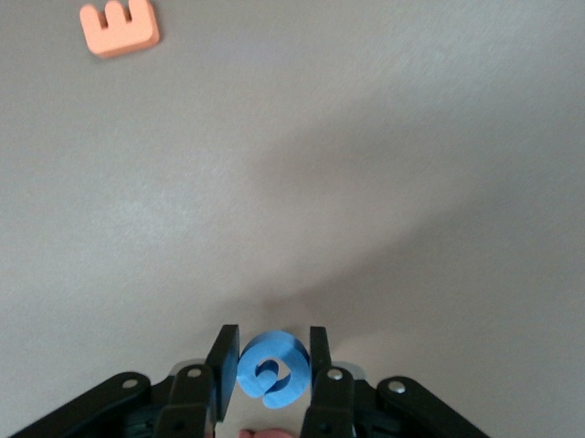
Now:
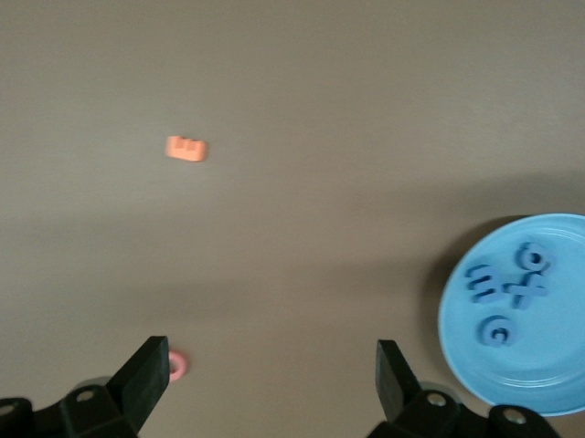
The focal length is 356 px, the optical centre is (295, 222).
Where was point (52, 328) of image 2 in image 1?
out of view
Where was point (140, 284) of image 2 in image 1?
[151, 330]
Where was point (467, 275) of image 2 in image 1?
out of view
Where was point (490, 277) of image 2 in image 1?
out of view
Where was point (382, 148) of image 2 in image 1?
out of view
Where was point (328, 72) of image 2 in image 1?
out of view
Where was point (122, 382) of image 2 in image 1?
on the gripper
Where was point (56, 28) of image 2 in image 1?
out of view
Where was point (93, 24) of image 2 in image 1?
out of view
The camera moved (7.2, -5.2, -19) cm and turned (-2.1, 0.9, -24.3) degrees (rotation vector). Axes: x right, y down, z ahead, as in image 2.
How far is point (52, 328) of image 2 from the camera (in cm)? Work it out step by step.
In image 1: out of view, so can't triangulate
Depth ~ 38.7 cm
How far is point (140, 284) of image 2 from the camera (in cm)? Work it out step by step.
In image 1: (151, 330)
Lens distortion: small
Corrected for the turn = (151, 330) rotated by (2.1, -0.9, 24.3) degrees = (117, 247)
Parallax in y = 247 - 284 = -37 px
Pixels from centre = 247 - 222 = 25 px
Depth = (focal length * move down - pixels from centre * move ahead) / parallax = (356 * (-5.2) - 25 * (-19)) / (-37) = (-1851.2 - (-475)) / (-37) = -1376.2 / (-37) = 37.2 cm
